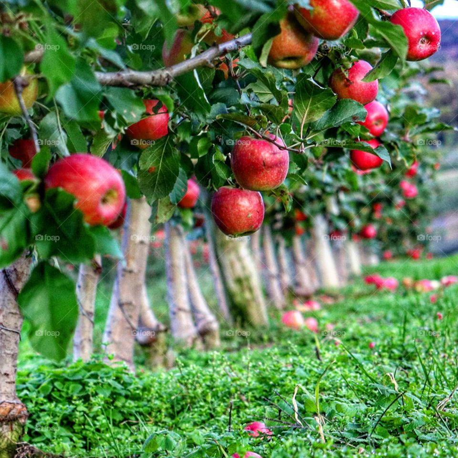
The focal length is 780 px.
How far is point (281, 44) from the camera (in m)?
0.892
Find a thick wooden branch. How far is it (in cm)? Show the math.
Location: (160, 73)
Edge pixels: (26, 62), (249, 43)
Apparent size = sqrt((249 - 26)**2 + (62 - 43)**2) = 224 px
True size ~ 26.0 cm
Distance = focal length * true size / apparent size = 780 * 26.0 / 224 = 90.5 cm
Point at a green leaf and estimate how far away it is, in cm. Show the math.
Location: (49, 309)
Edge pixels: (44, 261), (55, 359)
Apparent size = sqrt((55 - 44)**2 + (359 - 261)**2) = 99 px
True size ~ 10.1 cm
Distance = focal length * true size / apparent size = 780 * 10.1 / 99 = 79.6 cm
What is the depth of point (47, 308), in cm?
79.8
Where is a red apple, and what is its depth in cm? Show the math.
Location: (90, 186)
Edge pixels: (57, 160), (120, 211)
Apparent size = sqrt((120 - 57)**2 + (211 - 160)**2) = 81 px
True size ~ 8.2 cm
Distance = focal length * true size / apparent size = 780 * 8.2 / 81 = 79.0 cm
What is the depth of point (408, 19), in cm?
103.5
